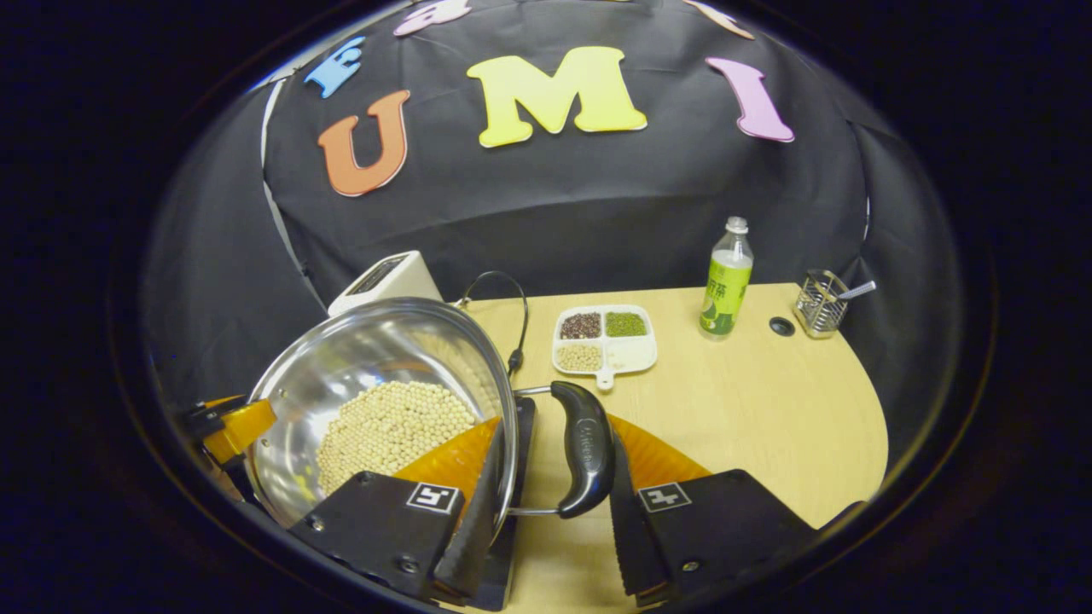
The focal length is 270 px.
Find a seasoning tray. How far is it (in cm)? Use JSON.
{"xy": [627, 352], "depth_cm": 39.3}
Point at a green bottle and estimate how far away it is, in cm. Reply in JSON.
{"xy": [734, 257], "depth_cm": 30.0}
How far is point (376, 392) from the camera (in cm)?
22.2
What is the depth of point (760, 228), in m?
0.498
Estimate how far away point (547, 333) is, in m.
0.474
